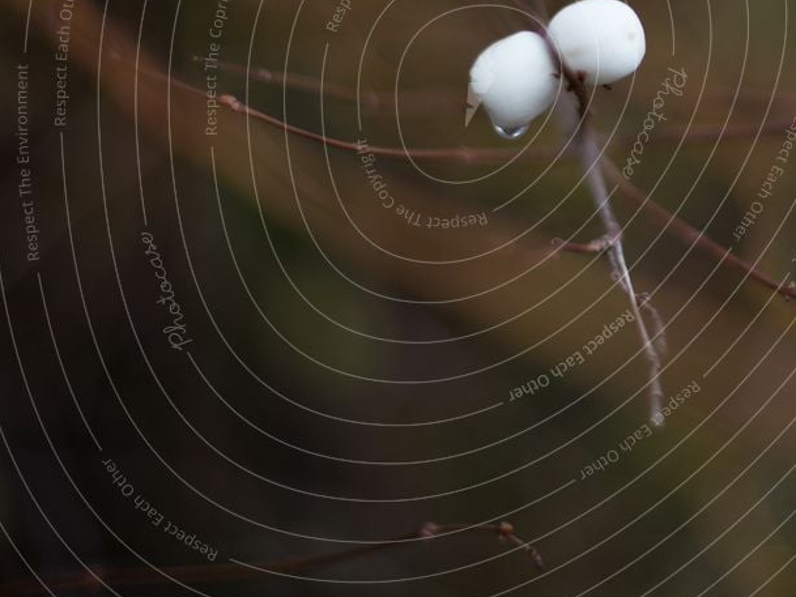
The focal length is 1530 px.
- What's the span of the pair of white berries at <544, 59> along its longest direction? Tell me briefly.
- Best guess, 23 mm.
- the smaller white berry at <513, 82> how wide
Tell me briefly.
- About 10 mm across.
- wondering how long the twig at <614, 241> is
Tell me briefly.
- Probably 51 mm.
